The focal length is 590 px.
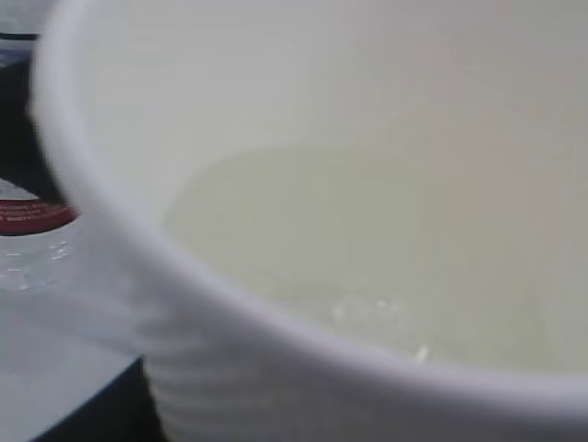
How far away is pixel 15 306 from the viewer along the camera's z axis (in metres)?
0.270

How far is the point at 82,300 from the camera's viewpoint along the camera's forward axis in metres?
0.288

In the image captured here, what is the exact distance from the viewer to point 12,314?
26.6 centimetres

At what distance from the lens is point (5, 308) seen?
26.7 cm

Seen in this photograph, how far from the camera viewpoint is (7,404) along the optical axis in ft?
0.764

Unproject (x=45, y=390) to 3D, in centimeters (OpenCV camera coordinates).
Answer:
(-9.9, 6.8, 24.5)

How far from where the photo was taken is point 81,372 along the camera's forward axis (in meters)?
0.259

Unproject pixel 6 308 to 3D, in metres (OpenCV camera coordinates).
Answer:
(-0.124, 0.038, 0.267)

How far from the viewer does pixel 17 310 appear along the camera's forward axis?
269mm

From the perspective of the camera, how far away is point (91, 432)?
0.076m
